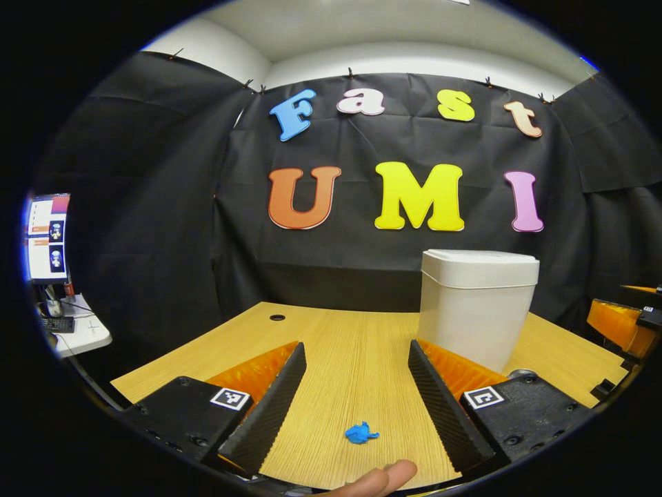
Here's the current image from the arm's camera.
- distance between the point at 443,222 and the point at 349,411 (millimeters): 709
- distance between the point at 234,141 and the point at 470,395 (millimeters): 1142
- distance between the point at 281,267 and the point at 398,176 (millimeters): 579
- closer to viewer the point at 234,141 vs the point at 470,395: point at 470,395
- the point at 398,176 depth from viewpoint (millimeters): 743
